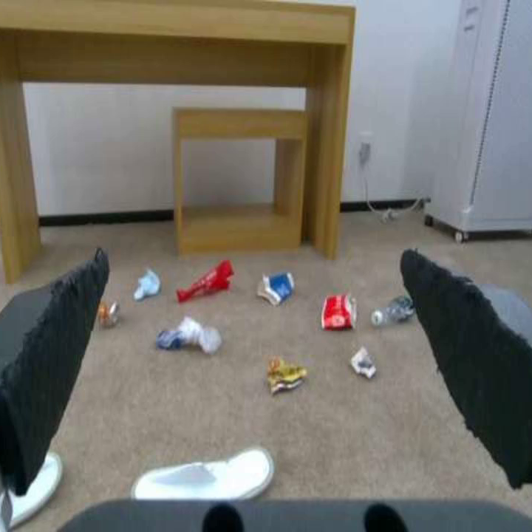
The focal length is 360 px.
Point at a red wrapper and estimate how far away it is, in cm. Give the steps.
Position in the image: (216, 281)
Opposite edges: (182, 302), (233, 270)
Span in the image = √((233 − 182)² + (302 − 270)²) = 60 px
Physical span ≈ 20.7 cm
Depth = focal length × physical span ÷ span in the image = 360 × 20.7 ÷ 60 = 124.2 cm
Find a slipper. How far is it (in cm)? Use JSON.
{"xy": [240, 477], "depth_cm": 64.0}
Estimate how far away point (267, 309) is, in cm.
120.2
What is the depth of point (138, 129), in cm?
189.7
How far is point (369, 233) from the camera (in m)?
1.891
